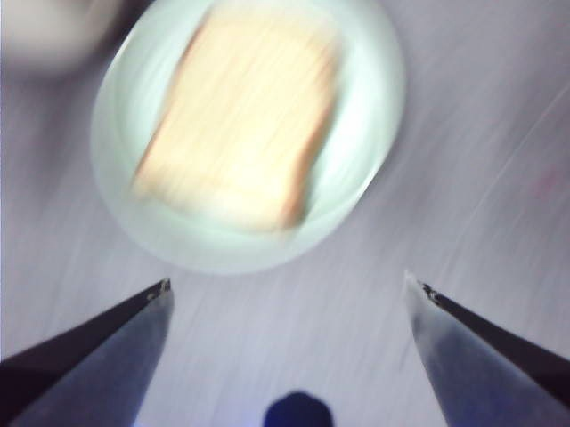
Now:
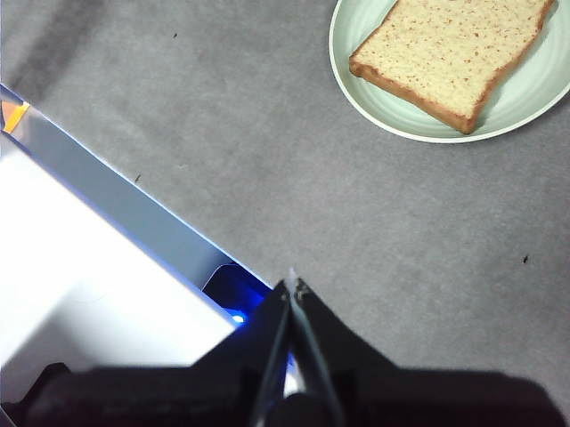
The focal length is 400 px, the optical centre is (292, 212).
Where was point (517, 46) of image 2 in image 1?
[316, 114]
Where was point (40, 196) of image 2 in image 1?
out of view
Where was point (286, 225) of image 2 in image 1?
hidden
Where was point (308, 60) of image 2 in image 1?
[101, 179]
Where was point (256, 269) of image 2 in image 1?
out of view
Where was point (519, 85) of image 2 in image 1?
[337, 153]
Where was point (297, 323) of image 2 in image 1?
on the gripper
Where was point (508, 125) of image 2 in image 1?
[332, 219]
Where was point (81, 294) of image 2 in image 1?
out of view
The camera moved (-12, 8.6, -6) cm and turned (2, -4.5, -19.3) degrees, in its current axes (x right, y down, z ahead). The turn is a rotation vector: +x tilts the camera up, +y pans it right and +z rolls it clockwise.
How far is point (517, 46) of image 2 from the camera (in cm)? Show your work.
In image 1: (316, 114)
Lens distortion: small
Without the rotation = (316, 114) rotated by (-2, 4.5, 19.3) degrees = (376, 146)
Parallax in x = 376 - 517 = -141 px
Pixels from centre = 376 - 292 = 84 px
Depth = (focal length · move right - pixels from centre · move ahead) / parallax = (400 · (-12) - 84 · (-6)) / (-141) = (-4800 - (-504)) / (-141) = -4296 / (-141) = 30.5 cm
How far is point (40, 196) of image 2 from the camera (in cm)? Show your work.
In image 1: out of view, so can't triangulate
Depth ≈ 42.3 cm
